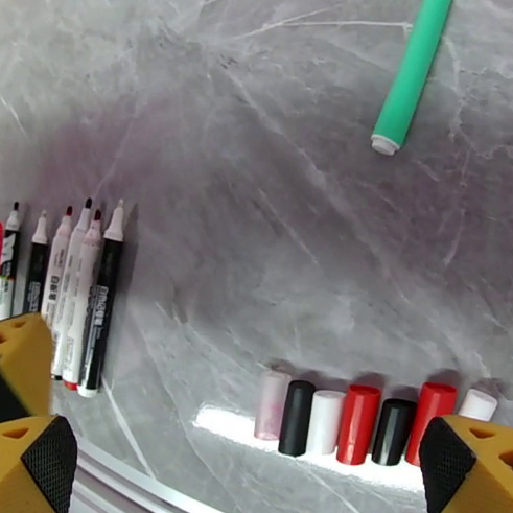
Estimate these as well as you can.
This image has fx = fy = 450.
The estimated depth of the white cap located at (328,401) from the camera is 0.194 meters.
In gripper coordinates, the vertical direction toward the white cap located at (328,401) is down.
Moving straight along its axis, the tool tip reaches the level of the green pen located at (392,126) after 0.139 meters.
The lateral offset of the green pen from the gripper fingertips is 0.066 meters to the right.
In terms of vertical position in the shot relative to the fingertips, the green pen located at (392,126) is further up.
